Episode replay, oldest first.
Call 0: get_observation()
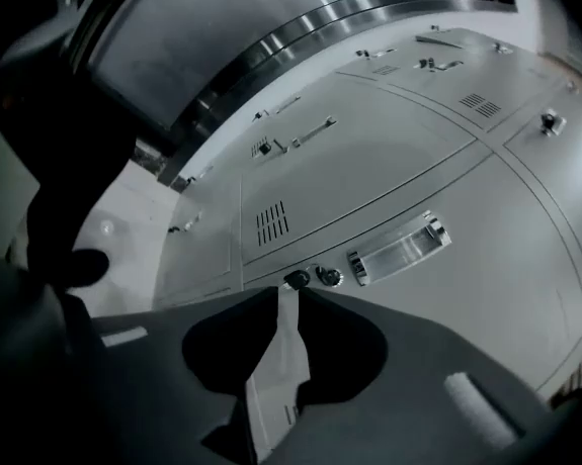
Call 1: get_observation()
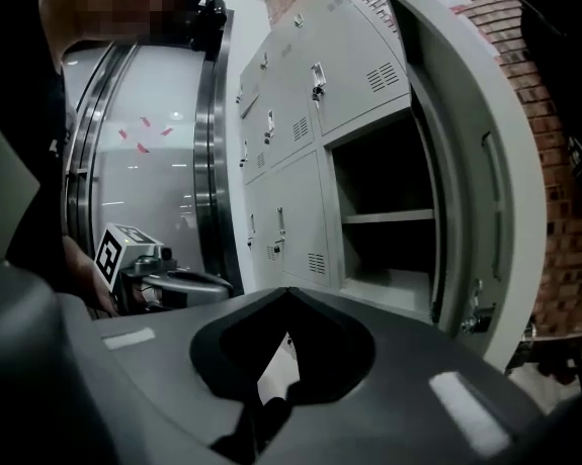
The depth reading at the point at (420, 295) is 29cm.
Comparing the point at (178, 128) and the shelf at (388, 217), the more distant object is the point at (178, 128).
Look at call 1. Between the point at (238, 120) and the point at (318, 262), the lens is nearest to the point at (318, 262).
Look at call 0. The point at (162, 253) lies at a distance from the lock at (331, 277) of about 67cm.
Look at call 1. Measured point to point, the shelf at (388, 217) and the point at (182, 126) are 126cm apart.
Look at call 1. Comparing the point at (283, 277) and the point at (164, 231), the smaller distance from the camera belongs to the point at (283, 277).
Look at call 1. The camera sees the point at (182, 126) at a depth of 77cm.
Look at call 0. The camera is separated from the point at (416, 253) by 13cm.
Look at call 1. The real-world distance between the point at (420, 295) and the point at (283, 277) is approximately 49cm.
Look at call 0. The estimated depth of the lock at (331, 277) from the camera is 16cm.
